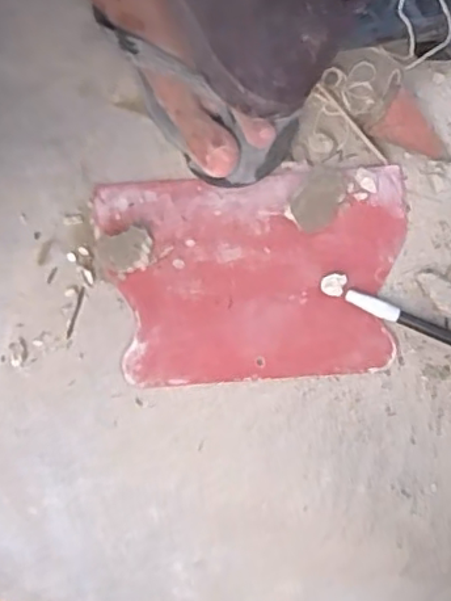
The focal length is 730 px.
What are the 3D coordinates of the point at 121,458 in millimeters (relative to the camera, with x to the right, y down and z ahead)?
(-67, 101, 482)

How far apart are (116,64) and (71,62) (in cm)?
3.6

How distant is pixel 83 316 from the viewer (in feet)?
1.648

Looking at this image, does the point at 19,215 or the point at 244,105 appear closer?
the point at 244,105

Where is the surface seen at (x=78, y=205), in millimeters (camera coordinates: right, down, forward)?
(-104, -68, 522)

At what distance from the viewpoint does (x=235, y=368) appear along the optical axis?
488mm

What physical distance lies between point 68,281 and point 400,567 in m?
0.285

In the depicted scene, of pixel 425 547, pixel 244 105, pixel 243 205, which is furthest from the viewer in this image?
pixel 243 205

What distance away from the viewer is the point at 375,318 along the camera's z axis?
0.491m

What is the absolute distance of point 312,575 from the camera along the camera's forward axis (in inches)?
18.25

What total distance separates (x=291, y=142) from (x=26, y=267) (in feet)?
0.669

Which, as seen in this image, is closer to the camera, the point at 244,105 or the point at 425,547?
the point at 244,105

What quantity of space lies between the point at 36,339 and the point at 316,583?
240 mm

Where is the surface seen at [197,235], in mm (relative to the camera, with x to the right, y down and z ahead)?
(-19, -45, 510)

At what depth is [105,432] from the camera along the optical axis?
0.486m

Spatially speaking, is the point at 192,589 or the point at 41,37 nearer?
the point at 192,589

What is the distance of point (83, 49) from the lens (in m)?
0.547

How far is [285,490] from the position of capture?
1.556 feet

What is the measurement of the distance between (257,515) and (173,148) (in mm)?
258

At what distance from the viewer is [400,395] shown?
0.485 m

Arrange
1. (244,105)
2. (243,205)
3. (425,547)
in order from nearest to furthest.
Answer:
(244,105) < (425,547) < (243,205)

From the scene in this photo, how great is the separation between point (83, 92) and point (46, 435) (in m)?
0.245

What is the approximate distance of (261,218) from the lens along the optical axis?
1.675ft
